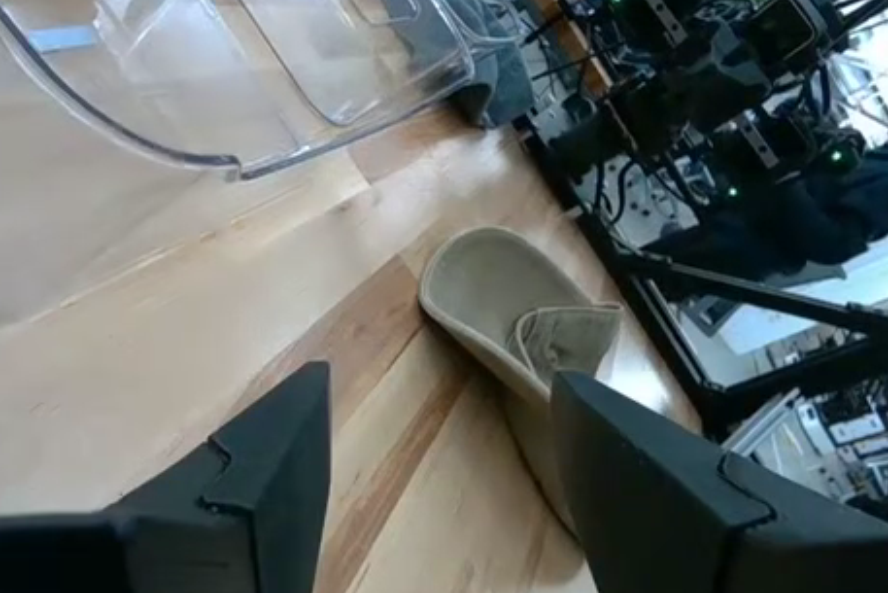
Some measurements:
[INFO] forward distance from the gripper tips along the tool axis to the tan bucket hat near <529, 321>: 32 centimetres
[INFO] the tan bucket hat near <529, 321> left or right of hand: right
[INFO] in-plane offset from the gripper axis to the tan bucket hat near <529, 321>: right 8 centimetres / down 12 centimetres
